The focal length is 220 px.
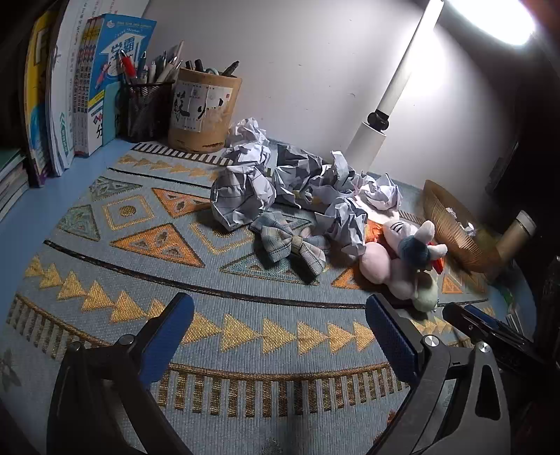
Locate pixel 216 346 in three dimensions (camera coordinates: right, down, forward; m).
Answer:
(-0.040, 0.074, 0.123)

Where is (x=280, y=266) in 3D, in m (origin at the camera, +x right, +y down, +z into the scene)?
(0.002, 0.029, 0.190)

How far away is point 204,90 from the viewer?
0.222m

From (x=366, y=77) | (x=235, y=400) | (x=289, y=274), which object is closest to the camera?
(x=235, y=400)

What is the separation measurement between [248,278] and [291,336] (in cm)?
5.8

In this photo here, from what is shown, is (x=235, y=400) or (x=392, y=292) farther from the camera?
(x=392, y=292)

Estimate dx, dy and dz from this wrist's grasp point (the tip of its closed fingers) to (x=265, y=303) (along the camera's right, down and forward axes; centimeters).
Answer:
(-0.9, 1.9, 3.0)

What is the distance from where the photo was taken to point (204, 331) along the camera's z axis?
0.416 ft

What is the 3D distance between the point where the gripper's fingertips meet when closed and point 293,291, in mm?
48

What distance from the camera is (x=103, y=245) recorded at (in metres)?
0.139

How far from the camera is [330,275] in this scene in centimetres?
20.1

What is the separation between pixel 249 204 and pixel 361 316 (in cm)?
14.6

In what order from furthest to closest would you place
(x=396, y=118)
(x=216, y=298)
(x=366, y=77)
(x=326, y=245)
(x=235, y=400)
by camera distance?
(x=396, y=118)
(x=366, y=77)
(x=326, y=245)
(x=216, y=298)
(x=235, y=400)

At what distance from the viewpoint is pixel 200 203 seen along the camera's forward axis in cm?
21.6

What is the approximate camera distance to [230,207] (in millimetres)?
191

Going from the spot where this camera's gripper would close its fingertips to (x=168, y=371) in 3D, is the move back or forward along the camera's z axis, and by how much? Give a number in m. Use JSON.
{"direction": "back", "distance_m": 0.031}

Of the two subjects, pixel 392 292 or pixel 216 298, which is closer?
pixel 216 298

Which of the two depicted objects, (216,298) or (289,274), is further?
(289,274)

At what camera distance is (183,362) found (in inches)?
4.22

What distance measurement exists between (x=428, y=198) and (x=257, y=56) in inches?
15.87

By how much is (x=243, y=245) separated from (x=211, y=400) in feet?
0.437

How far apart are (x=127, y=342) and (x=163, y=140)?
0.328 meters

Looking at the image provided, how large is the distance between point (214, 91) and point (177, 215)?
0.173 metres

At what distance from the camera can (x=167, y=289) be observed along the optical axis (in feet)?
0.455

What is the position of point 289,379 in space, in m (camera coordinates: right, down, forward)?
(0.008, 0.097, 0.120)

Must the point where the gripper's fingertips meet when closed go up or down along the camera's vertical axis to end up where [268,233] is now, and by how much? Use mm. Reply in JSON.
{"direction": "up", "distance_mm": 34}

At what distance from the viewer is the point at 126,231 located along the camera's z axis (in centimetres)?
15.8
